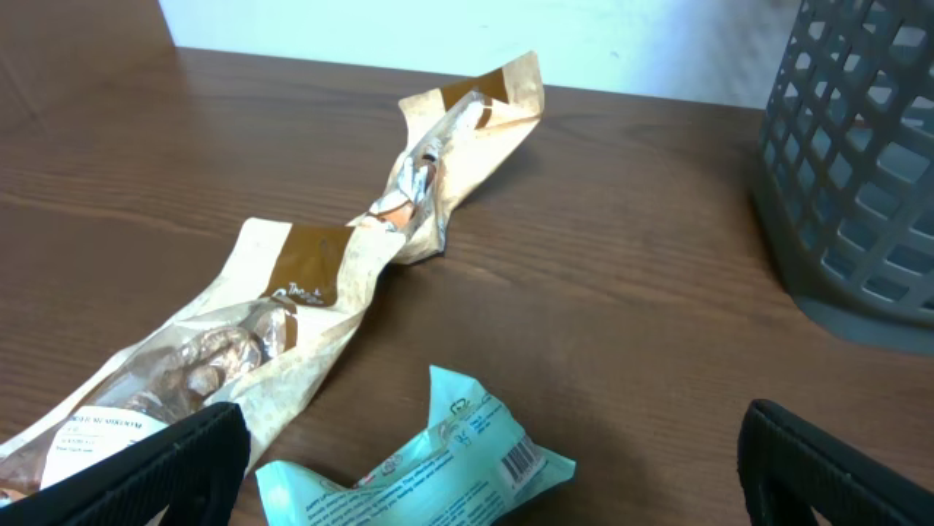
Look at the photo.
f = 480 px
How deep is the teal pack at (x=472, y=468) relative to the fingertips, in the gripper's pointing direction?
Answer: Roughly 64 mm.
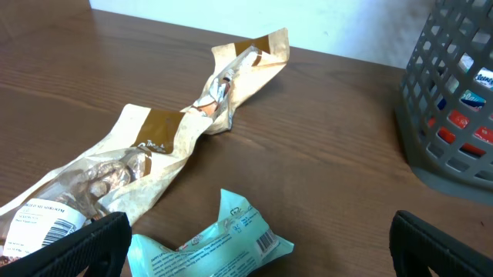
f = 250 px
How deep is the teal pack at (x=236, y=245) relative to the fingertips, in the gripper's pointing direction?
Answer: Roughly 62 mm.
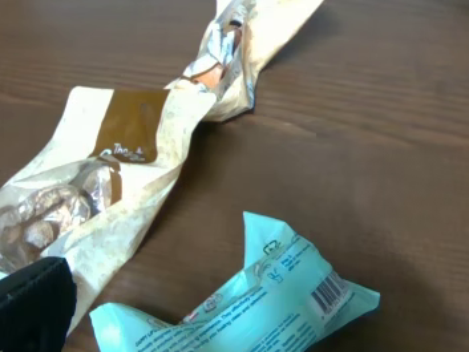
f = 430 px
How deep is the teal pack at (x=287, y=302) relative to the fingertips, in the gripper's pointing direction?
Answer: Roughly 67 mm.
